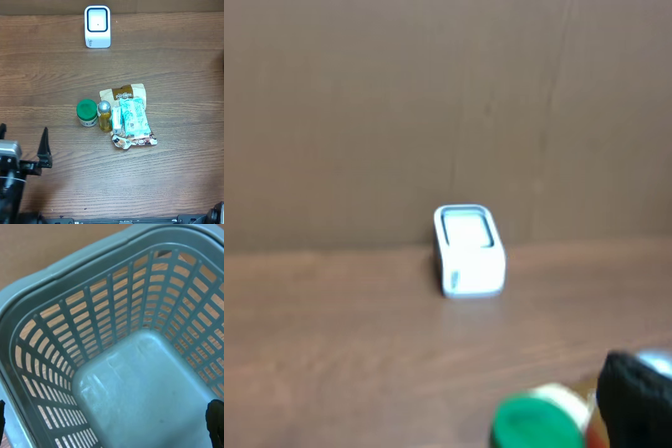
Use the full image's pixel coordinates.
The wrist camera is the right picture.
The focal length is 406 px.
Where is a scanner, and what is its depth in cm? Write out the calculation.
Pixel: (469, 249)
Edges: (470, 204), (470, 298)
Size in the image = 298 - 204 = 94 px
Physical size ≈ 14.7 cm
Depth = focal length * physical size / size in the image = 406 * 14.7 / 94 = 63.5 cm
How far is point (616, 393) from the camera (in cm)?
8.8
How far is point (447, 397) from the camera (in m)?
0.428
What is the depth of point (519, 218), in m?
0.720
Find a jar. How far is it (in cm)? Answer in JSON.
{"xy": [535, 422], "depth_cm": 31.1}
